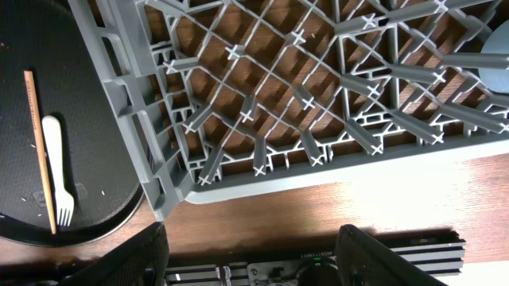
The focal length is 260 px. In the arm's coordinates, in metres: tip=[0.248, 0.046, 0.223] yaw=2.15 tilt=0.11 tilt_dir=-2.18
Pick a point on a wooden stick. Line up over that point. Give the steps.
Wooden stick: at (29, 75)
Going straight down, the gripper lands at: (261, 110)
Offset right in the picture ≈ -0.283 m
Offset up in the picture ≈ 0.041 m
Picture right, in the arm's axes = (cos(yaw), sin(yaw)) = (cos(2.15), sin(2.15)) = (-0.547, 0.837)
Picture up, in the arm's axes = (-sin(yaw), cos(yaw)) = (-0.837, -0.547)
Move = offset right × picture right + offset up × picture up = -0.283 × (-0.547, 0.837) + 0.041 × (-0.837, -0.547) = (0.120, -0.259) m
New position = tip + move = (0.248, 0.046) + (0.120, -0.259) = (0.368, -0.213) m
Length of the move = √(0.120² + (-0.259)²) = 0.285 m
Lined up before the move (within 0.02 m)? 0.285 ≥ 0.02, so no
